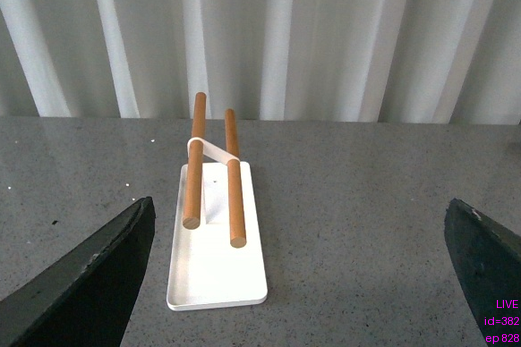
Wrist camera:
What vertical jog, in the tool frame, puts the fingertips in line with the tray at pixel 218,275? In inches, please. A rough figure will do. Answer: down 11
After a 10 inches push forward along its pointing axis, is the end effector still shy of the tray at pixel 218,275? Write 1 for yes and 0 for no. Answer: 0
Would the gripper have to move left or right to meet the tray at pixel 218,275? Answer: left
